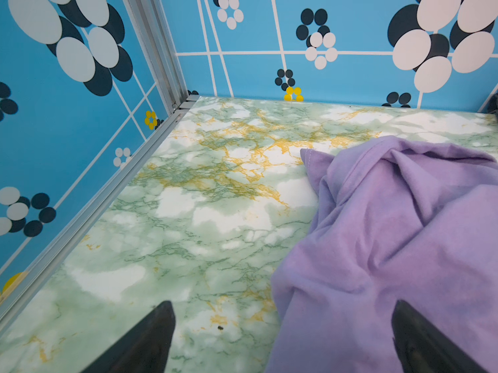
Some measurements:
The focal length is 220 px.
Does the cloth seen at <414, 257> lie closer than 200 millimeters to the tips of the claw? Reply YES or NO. YES
